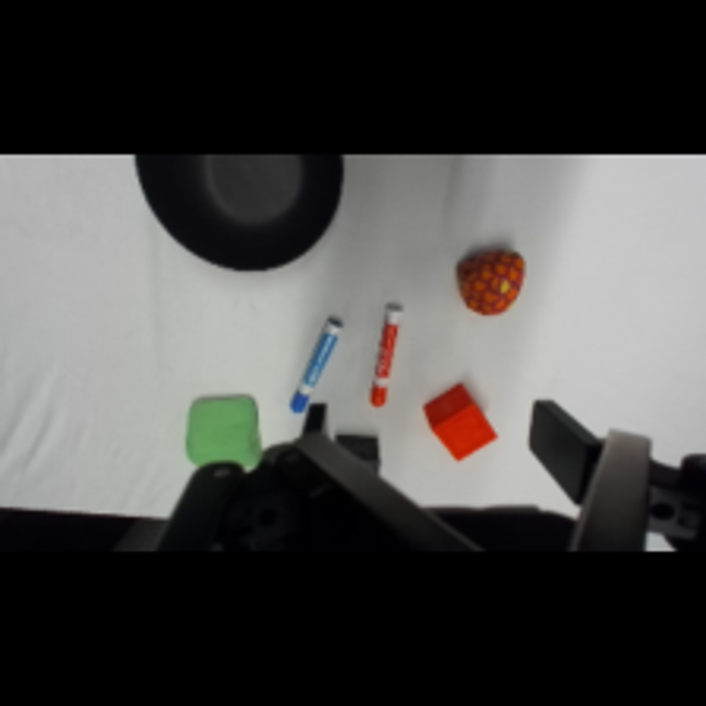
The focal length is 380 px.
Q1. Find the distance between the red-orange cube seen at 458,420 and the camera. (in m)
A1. About 0.433 m.

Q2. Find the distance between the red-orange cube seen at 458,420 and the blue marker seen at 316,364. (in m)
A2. About 0.174 m.

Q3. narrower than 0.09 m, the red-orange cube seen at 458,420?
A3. Yep.

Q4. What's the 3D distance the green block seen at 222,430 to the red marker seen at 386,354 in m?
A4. About 0.214 m.

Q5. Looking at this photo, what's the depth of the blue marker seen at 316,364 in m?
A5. About 0.438 m.

